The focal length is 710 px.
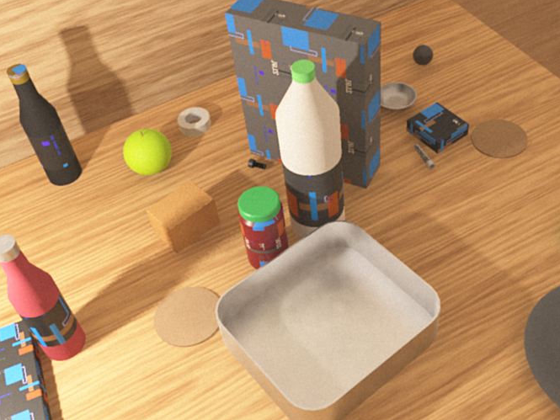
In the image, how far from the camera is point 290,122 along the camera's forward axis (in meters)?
0.946

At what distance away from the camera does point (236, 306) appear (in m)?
1.032

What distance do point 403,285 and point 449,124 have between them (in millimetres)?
349

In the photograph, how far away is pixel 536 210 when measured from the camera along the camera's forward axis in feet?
3.661

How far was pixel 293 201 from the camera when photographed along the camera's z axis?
1.065 metres

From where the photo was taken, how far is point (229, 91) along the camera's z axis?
4.566 ft

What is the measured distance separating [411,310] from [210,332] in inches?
11.44

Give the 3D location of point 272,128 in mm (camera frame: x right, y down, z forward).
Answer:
(-13, -137, 1188)

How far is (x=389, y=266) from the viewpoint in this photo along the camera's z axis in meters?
1.032

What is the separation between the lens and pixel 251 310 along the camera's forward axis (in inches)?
41.12

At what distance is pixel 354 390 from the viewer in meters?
0.890

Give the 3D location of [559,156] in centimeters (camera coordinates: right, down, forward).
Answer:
(47.5, -9.0, 118.8)

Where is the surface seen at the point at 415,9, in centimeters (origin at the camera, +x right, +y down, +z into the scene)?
(29.1, -43.1, 151.3)

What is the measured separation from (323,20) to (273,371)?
0.500m

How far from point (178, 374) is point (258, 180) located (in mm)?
379

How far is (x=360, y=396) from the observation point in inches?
36.07
